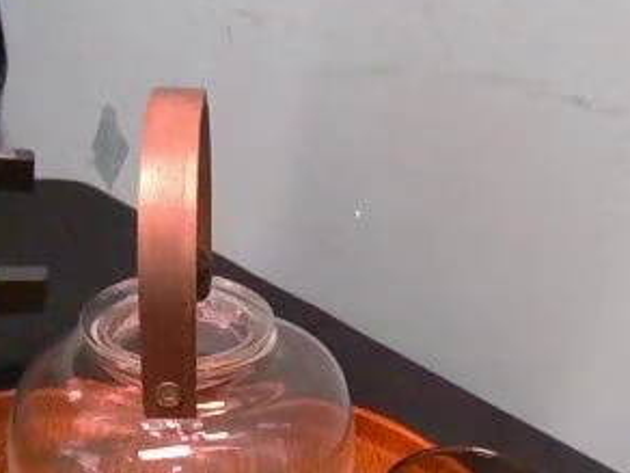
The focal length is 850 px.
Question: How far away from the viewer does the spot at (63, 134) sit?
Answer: 91.4 centimeters

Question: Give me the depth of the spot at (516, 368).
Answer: 47.9 centimeters

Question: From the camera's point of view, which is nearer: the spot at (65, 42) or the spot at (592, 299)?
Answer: the spot at (592, 299)

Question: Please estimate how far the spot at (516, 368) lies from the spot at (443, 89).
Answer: 16.5 centimeters

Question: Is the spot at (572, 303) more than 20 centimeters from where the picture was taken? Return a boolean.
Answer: true

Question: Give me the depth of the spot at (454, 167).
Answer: 49.5 centimeters

